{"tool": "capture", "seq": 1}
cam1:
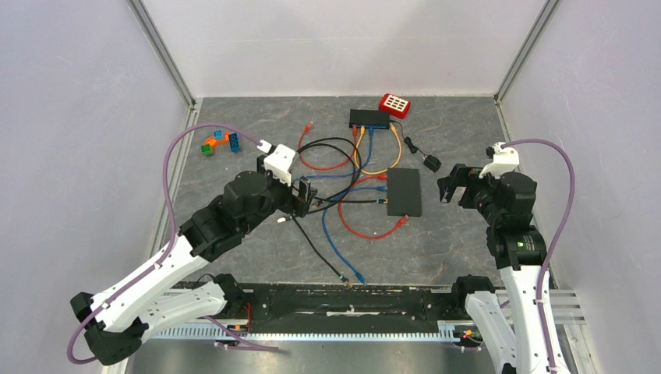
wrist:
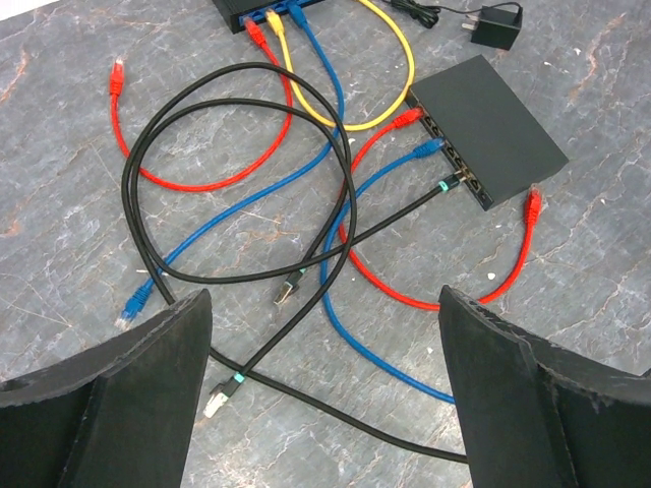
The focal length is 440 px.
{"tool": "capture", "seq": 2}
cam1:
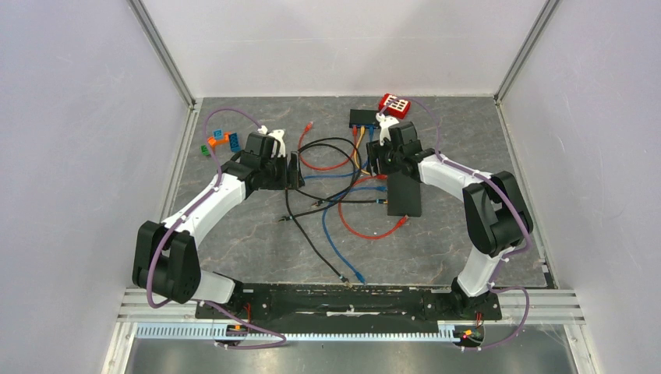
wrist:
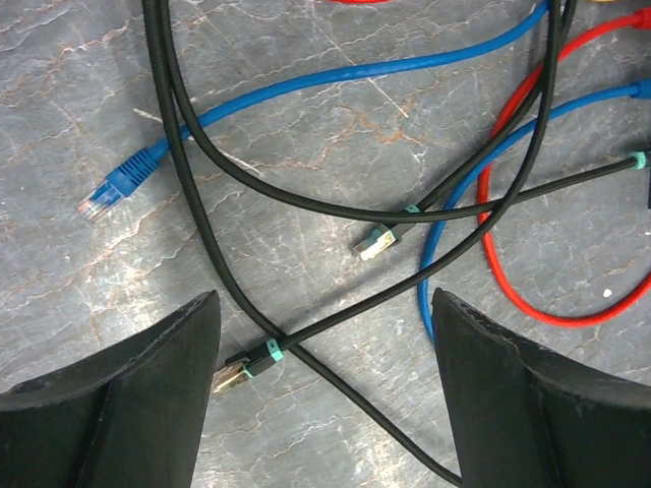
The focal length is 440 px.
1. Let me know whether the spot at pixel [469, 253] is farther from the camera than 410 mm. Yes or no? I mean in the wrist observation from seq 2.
no
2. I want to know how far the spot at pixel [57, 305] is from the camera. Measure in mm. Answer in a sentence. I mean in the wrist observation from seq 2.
The z-distance from the camera to the spot at pixel [57, 305] is 220 mm.
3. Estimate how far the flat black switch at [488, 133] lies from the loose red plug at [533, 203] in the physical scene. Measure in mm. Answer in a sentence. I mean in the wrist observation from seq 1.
Between the loose red plug at [533, 203] and the flat black switch at [488, 133], the distance is 86 mm.
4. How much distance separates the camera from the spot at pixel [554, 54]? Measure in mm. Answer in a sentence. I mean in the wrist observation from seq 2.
The spot at pixel [554, 54] lies at roughly 248 mm from the camera.
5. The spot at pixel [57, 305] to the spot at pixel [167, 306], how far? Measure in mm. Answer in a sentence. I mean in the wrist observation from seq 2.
The straight-line distance between the spot at pixel [57, 305] and the spot at pixel [167, 306] is 52 mm.
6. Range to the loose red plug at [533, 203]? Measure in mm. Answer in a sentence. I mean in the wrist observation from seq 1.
The depth of the loose red plug at [533, 203] is 445 mm.
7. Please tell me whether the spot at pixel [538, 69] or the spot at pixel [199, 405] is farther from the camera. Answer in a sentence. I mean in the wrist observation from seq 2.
Between the spot at pixel [538, 69] and the spot at pixel [199, 405], the greater distance from the camera belongs to the spot at pixel [538, 69].
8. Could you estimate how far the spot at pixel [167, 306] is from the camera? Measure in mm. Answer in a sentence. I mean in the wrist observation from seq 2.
Looking through the camera, the spot at pixel [167, 306] is about 236 mm away.
